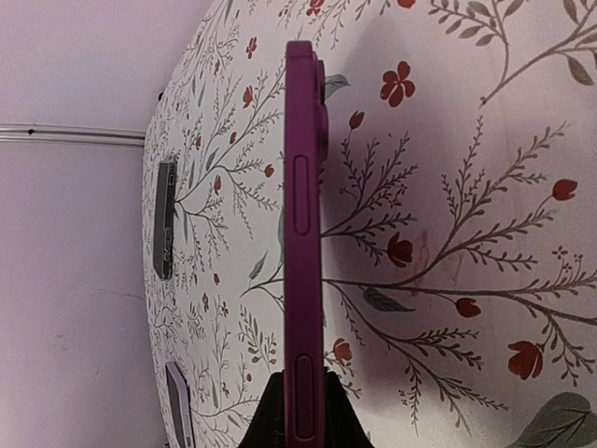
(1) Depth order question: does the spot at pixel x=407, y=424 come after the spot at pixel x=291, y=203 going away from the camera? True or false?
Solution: true
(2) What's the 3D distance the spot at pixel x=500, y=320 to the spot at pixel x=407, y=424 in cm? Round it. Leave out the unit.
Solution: 5
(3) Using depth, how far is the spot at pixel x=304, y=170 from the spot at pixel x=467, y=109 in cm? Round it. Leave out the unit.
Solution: 6
